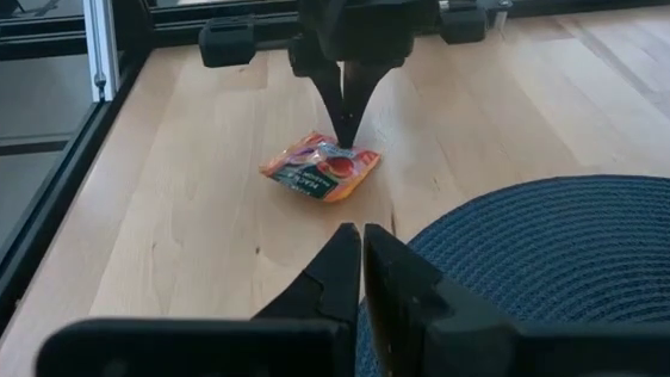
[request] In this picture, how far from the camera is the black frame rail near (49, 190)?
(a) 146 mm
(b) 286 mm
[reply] b
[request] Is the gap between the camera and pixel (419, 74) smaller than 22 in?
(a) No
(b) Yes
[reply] b
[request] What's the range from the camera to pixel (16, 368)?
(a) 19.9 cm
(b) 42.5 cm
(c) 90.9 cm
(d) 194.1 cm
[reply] a
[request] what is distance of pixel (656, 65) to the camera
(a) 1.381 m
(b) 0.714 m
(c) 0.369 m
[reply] c
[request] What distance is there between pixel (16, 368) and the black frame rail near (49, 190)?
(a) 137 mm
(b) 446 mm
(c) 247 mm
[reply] a
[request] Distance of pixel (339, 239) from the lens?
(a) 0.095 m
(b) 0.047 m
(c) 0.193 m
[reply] a
